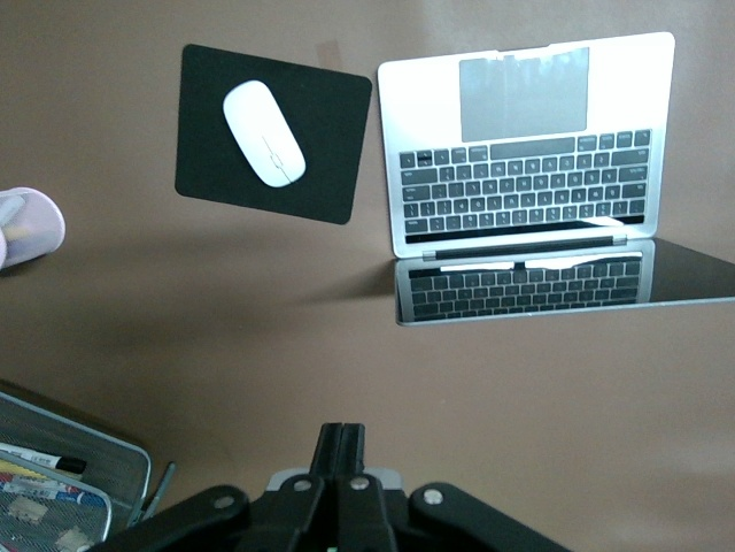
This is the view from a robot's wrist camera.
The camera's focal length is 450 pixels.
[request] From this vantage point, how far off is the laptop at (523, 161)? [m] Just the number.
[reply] 0.485
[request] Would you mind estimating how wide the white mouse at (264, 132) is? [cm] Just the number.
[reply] 5.7
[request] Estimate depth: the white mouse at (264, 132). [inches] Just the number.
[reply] 18.5
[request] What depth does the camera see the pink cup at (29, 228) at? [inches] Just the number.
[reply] 19.1
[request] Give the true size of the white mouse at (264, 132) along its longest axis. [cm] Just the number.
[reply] 11.2
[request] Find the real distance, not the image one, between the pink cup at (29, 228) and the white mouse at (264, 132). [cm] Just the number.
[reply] 28.1
